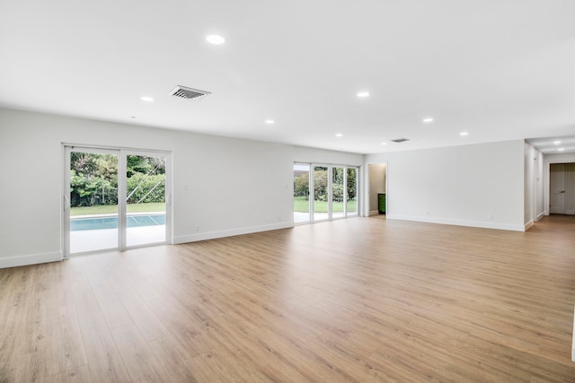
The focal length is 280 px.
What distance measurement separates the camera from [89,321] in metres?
2.70

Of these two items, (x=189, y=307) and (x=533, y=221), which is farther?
(x=533, y=221)

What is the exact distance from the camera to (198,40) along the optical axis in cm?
235

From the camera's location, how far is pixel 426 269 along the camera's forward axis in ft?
14.0

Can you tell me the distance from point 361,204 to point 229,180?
622 centimetres

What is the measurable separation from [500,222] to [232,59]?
8714 mm

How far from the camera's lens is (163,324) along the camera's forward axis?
103 inches

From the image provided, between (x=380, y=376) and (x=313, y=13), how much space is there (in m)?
2.57

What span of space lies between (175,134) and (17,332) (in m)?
4.49

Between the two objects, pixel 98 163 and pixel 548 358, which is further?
pixel 98 163

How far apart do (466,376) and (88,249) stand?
239 inches

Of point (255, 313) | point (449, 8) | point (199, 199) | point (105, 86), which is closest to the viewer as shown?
point (449, 8)

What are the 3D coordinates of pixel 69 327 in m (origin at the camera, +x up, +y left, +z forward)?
(-1.27, 2.02, 2.57)

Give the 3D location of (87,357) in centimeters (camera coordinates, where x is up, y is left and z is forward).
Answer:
(-128, 153, 212)

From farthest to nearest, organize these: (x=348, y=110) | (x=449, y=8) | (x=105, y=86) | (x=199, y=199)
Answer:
(x=199, y=199)
(x=348, y=110)
(x=105, y=86)
(x=449, y=8)

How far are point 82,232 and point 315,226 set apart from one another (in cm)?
587

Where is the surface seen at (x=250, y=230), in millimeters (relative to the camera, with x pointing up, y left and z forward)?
(-1055, 1018, 7562)

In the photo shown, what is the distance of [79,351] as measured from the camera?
221 centimetres

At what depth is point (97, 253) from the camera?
5293mm

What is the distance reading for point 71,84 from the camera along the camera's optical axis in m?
3.40

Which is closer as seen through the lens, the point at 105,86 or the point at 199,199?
the point at 105,86

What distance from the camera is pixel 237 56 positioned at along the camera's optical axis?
2.64 metres

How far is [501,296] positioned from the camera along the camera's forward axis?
3217 millimetres
